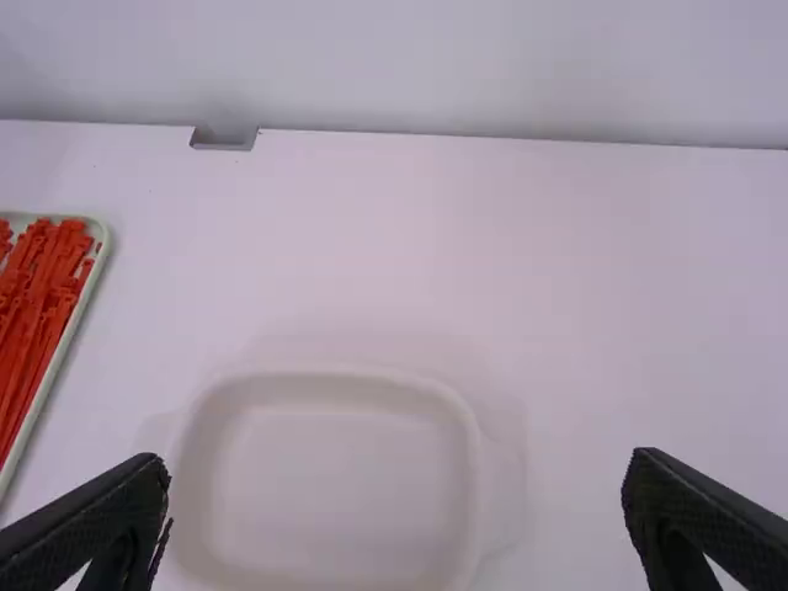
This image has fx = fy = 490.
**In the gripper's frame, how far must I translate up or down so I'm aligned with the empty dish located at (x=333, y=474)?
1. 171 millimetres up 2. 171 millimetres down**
2.

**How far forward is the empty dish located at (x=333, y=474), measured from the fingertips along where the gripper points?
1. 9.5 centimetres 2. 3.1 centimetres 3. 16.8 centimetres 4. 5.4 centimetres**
3.

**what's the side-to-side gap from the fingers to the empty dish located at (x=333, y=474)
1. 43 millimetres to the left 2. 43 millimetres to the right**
1.

